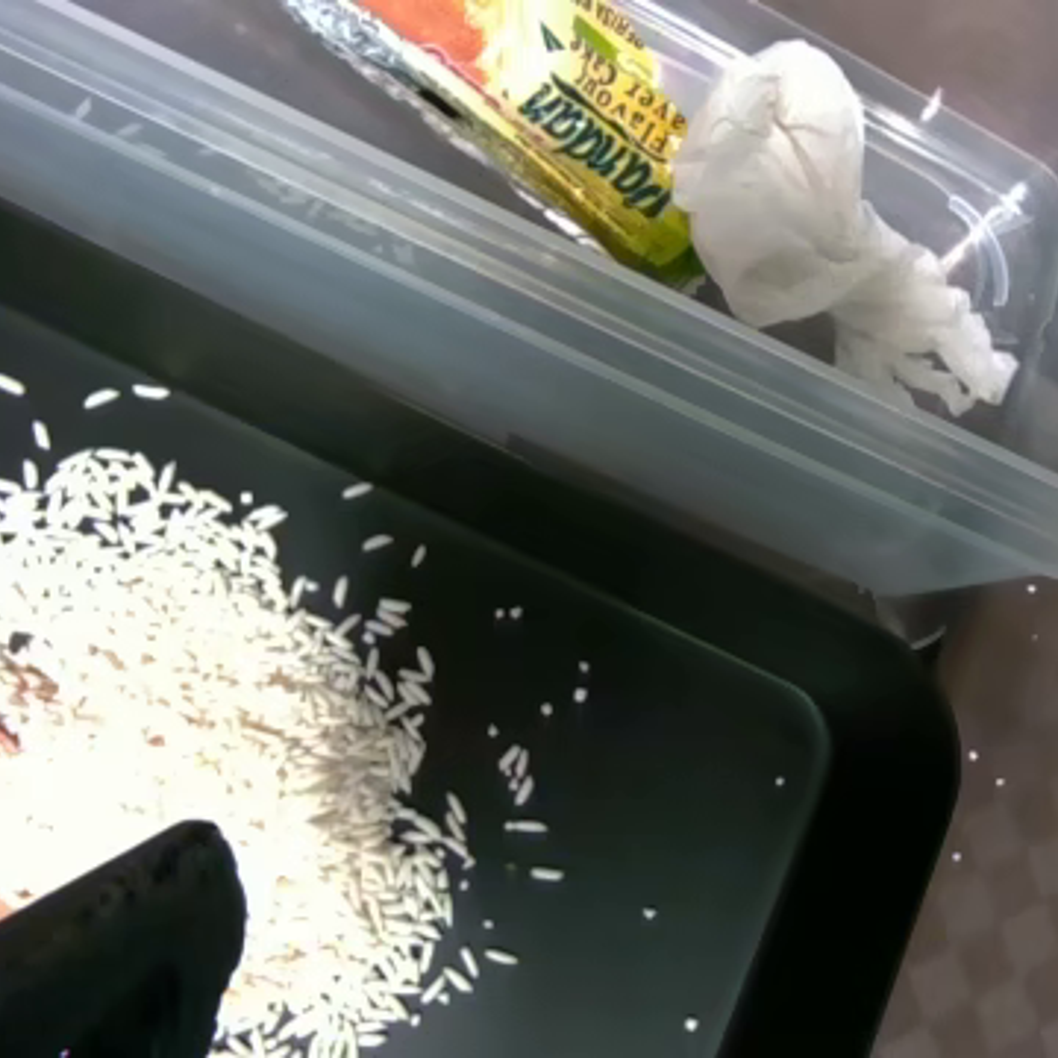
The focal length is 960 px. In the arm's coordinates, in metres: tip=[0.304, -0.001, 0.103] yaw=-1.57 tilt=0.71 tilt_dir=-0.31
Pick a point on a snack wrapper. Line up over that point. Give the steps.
Snack wrapper: pixel (524, 74)
Where the gripper would land: (530, 796)
Offset right in the picture ≈ -0.011 m
Offset up in the picture ≈ 0.159 m
Picture right, in the arm's axes = (cos(yaw), sin(yaw)) = (cos(-1.57), sin(-1.57)) = (0.001, -1.000)
Picture up, in the arm's axes = (-sin(yaw), cos(yaw)) = (1.000, 0.001)
Move = offset right * picture right + offset up * picture up = -0.011 * (0.001, -1.000) + 0.159 * (1.000, 0.001) = (0.159, 0.011) m
New position = tip + move = (0.304, -0.001) + (0.159, 0.011) = (0.463, 0.010) m
Distance to move = sqrt(0.159^2 + 0.011^2) = 0.159 m
Lined up before moving (within 0.02 m)? 0.159 >= 0.02, so no
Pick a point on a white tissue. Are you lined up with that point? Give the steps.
White tissue: pixel (803, 254)
Where the gripper would land: (530, 796)
Offset right in the picture ≈ 0.042 m
Offset up in the picture ≈ 0.105 m
Picture right, in the arm's axes = (cos(yaw), sin(yaw)) = (cos(-1.57), sin(-1.57)) = (0.001, -1.000)
Picture up, in the arm's axes = (-sin(yaw), cos(yaw)) = (1.000, 0.001)
Move = offset right * picture right + offset up * picture up = 0.042 * (0.001, -1.000) + 0.105 * (1.000, 0.001) = (0.105, -0.042) m
New position = tip + move = (0.304, -0.001) + (0.105, -0.042) = (0.409, -0.043) m
Distance to move = sqrt(0.105^2 + (-0.042)^2) = 0.113 m
Lined up (within 0.02 m)? 0.113 >= 0.02, so no
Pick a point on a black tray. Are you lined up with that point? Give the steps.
Black tray: pixel (753, 689)
Where the gripper would land: (530, 796)
Offset right in the picture ≈ 0.049 m
Offset up in the picture ≈ 0.024 m
Picture right, in the arm's axes = (cos(yaw), sin(yaw)) = (cos(-1.57), sin(-1.57)) = (0.001, -1.000)
Picture up, in the arm's axes = (-sin(yaw), cos(yaw)) = (1.000, 0.001)
Move = offset right * picture right + offset up * picture up = 0.049 * (0.001, -1.000) + 0.024 * (1.000, 0.001) = (0.024, -0.049) m
New position = tip + move = (0.304, -0.001) + (0.024, -0.049) = (0.328, -0.050) m
Distance to move = sqrt(0.024^2 + (-0.049)^2) = 0.055 m
Lined up (within 0.02 m)? 0.055 >= 0.02, so no
